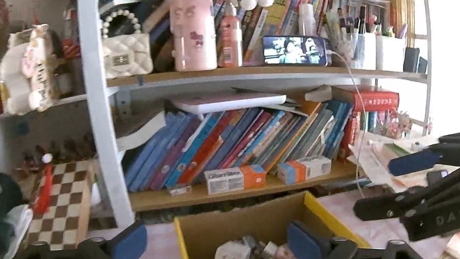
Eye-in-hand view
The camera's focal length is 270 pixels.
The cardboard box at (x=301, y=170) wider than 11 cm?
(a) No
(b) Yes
(a) No
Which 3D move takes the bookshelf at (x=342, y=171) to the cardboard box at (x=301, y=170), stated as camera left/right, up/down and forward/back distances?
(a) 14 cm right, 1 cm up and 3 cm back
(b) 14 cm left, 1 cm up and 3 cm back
(b) 14 cm left, 1 cm up and 3 cm back
